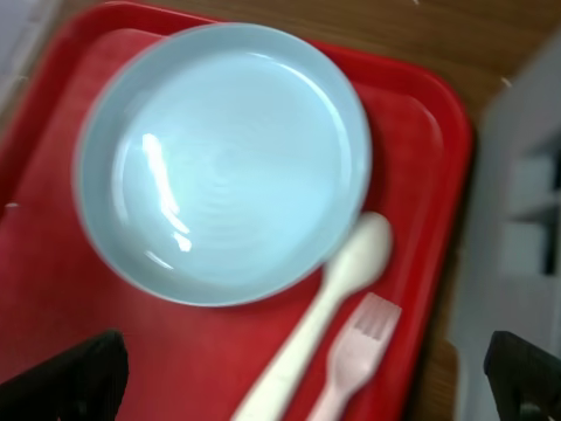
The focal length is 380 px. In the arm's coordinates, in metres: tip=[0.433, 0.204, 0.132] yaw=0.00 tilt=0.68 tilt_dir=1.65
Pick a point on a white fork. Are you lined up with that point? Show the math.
White fork: pixel (361, 343)
Where the gripper would land if lowered vertically: (321, 325)
Offset right in the picture ≈ 0.023 m
Offset up in the picture ≈ -0.010 m
Picture right, in the arm's axes = (cos(yaw), sin(yaw)) = (cos(0.00), sin(0.00)) = (1.000, 0.000)
Picture up, in the arm's axes = (-sin(yaw), cos(yaw)) = (0.000, 1.000)
Move = offset right × picture right + offset up × picture up = 0.023 × (1.000, 0.000) + (-0.010) × (0.000, 1.000) = (0.023, -0.010) m
New position = tip + move = (0.433, 0.204) + (0.023, -0.010) = (0.456, 0.194) m
Distance to move = √(0.023² + (-0.010)²) = 0.025 m
Lined up (within 0.02 m)? 0.025 ≥ 0.02, so no
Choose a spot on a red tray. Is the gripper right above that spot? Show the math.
Red tray: pixel (32, 294)
Where the gripper would land if lowered vertically: (321, 325)
Offset right in the picture ≈ -0.188 m
Offset up in the picture ≈ 0.016 m
Picture right, in the arm's axes = (cos(yaw), sin(yaw)) = (cos(0.00), sin(0.00)) = (1.000, 0.000)
Picture up, in the arm's axes = (-sin(yaw), cos(yaw)) = (0.000, 1.000)
Move = offset right × picture right + offset up × picture up = -0.188 × (1.000, 0.000) + 0.016 × (0.000, 1.000) = (-0.188, 0.016) m
New position = tip + move = (0.433, 0.204) + (-0.188, 0.016) = (0.245, 0.220) m
Distance to move = √((-0.188)² + 0.016²) = 0.189 m
Lined up (within 0.02 m)? 0.189 ≥ 0.02, so no
